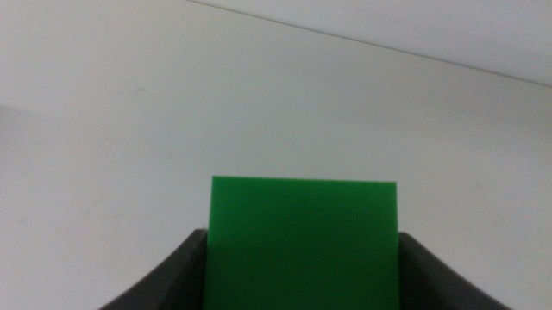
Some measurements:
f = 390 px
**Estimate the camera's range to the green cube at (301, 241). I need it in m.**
0.102 m

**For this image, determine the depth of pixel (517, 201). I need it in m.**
0.377 m

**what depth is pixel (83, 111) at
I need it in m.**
0.373 m

